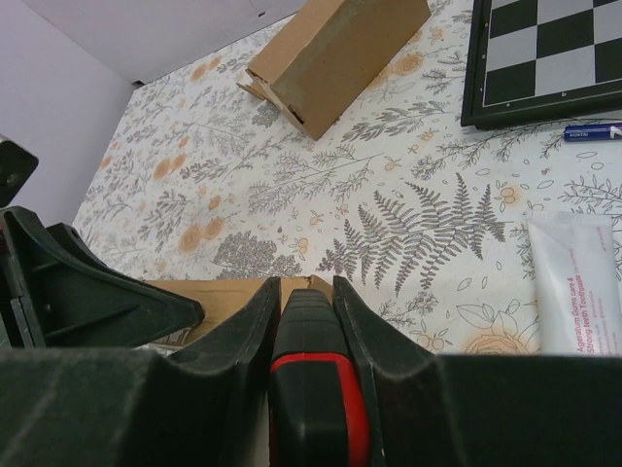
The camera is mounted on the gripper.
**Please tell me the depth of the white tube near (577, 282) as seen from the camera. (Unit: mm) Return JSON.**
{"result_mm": 214}

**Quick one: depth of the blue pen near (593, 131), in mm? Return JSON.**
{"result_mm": 255}

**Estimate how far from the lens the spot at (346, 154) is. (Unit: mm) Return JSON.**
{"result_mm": 387}

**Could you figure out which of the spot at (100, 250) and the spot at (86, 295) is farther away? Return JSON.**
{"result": "spot at (100, 250)"}

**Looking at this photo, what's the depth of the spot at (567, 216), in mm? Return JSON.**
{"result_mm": 241}

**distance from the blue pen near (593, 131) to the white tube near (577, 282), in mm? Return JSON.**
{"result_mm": 112}

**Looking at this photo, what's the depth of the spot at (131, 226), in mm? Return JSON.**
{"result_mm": 576}

